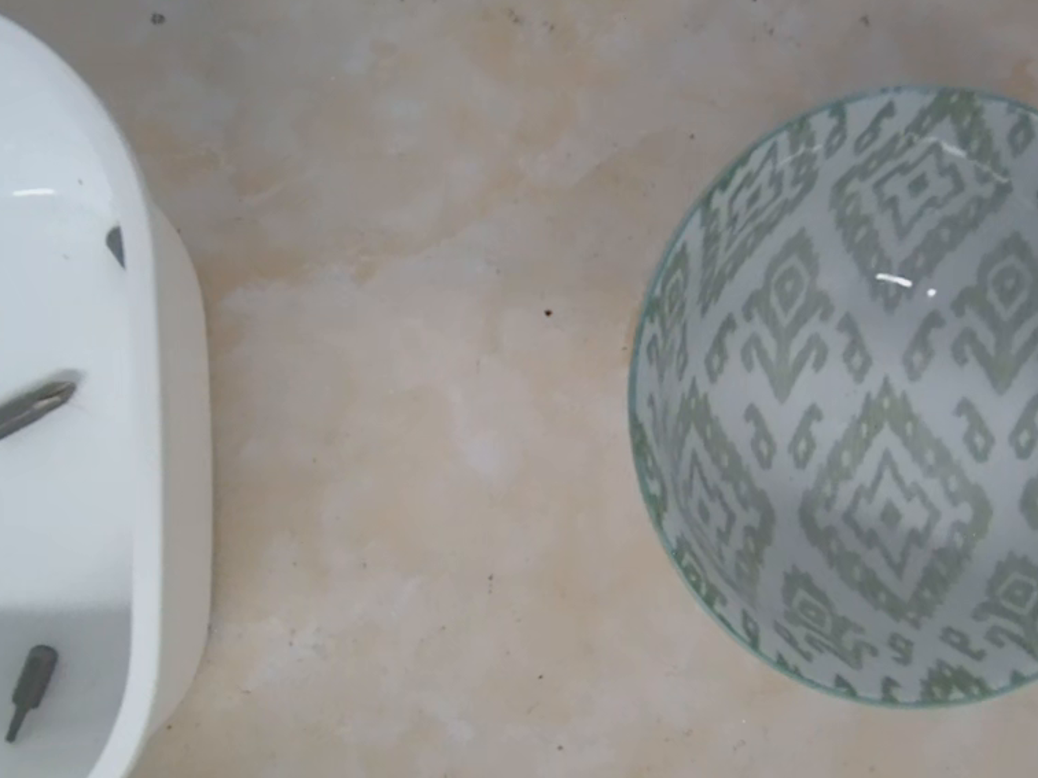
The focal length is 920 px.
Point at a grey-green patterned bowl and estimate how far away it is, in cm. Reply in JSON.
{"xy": [917, 394], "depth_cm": 23.3}
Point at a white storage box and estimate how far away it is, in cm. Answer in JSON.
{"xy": [155, 445], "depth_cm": 17.9}
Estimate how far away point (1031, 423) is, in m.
0.222
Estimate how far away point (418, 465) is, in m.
0.241
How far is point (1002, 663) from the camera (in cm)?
19.3
